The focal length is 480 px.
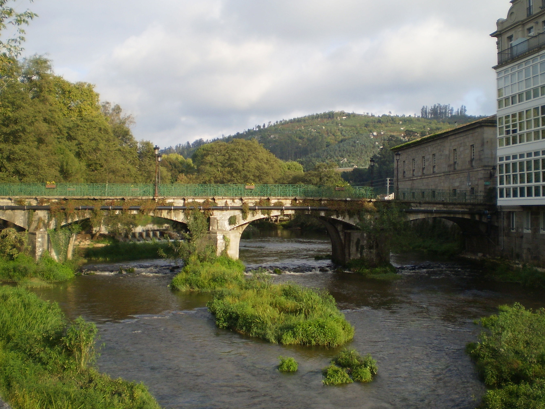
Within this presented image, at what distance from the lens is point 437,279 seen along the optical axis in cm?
3160

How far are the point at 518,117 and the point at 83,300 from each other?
27.3 meters

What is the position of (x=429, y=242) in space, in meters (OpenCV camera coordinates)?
(15.55, 3.71, 47.35)

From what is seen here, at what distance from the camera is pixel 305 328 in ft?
55.8

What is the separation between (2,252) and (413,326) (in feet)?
82.9

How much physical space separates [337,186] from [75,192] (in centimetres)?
1835

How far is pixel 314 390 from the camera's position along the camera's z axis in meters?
12.7

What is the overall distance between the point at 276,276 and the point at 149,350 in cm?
1599

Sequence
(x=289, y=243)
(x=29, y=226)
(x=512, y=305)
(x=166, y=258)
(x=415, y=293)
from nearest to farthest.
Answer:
(x=512, y=305), (x=415, y=293), (x=29, y=226), (x=166, y=258), (x=289, y=243)

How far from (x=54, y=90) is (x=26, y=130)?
48.2 feet

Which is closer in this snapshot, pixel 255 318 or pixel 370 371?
pixel 370 371

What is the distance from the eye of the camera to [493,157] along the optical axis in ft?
125

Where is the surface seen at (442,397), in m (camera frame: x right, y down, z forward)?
(4.42, 5.01, 12.46)

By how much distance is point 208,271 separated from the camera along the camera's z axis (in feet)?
93.3

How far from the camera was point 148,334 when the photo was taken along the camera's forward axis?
18.2 m

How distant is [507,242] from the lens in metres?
34.5

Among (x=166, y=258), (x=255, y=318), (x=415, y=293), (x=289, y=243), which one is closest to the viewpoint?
(x=255, y=318)

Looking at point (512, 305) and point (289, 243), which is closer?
point (512, 305)

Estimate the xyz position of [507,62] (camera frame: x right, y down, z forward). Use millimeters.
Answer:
(15105, -9126, 30244)

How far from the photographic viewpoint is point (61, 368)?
1196cm

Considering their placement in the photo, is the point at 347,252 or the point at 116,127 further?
the point at 116,127

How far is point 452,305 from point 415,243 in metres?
25.5

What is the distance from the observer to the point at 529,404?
10717mm
